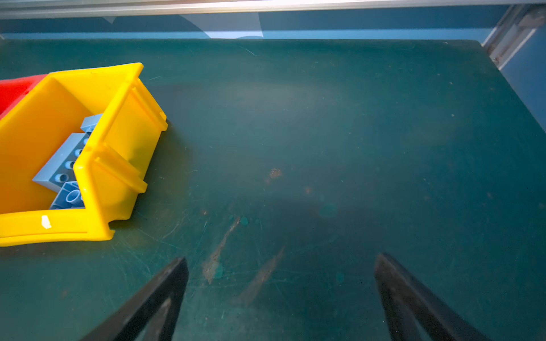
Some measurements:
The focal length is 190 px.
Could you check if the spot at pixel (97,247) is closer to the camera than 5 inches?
no
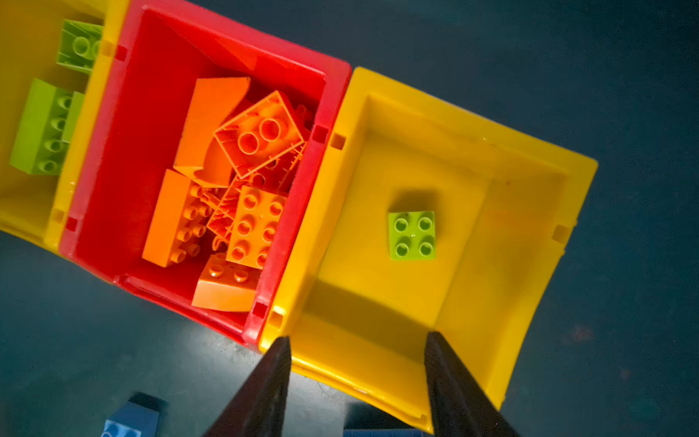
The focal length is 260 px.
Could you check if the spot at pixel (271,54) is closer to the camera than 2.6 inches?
no
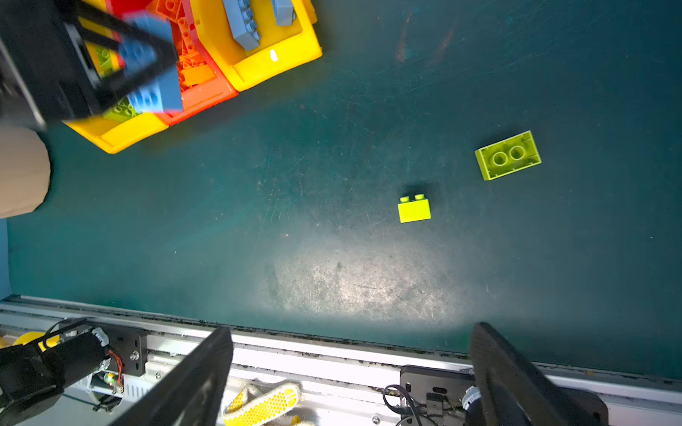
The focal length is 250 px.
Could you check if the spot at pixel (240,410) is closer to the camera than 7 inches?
no
